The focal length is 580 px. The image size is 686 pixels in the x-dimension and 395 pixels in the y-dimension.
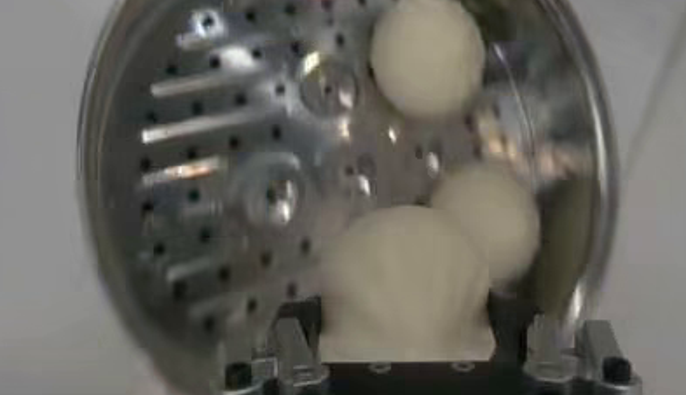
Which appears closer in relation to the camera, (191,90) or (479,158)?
(191,90)

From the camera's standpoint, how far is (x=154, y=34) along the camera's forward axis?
0.313 m

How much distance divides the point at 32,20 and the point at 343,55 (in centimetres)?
24.6

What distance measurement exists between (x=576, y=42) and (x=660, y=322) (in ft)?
0.996

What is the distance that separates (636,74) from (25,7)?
0.615 m

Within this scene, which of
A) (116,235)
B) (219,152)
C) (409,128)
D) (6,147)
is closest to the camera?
(116,235)

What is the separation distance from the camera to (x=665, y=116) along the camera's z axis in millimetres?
628

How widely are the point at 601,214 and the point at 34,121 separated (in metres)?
0.401

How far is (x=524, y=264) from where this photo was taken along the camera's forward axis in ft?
1.160

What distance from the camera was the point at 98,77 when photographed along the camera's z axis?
0.251 m

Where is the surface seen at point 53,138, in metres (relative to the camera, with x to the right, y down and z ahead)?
(-0.212, -0.043, 0.435)

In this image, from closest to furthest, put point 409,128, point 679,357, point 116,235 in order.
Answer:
point 116,235
point 409,128
point 679,357

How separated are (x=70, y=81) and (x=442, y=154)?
0.283 metres

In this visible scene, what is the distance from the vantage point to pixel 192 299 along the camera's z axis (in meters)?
0.320

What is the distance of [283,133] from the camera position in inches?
13.42

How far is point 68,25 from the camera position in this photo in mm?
442

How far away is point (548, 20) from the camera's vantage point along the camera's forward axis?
1.112ft

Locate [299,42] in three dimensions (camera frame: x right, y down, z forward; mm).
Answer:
(-26, -93, 346)

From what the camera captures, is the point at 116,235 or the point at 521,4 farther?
the point at 521,4

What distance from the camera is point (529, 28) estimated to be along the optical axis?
1.159 ft

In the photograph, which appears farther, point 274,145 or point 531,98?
point 531,98

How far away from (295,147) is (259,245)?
0.061 metres

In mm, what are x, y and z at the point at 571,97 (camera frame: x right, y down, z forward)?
(147, -64, 358)
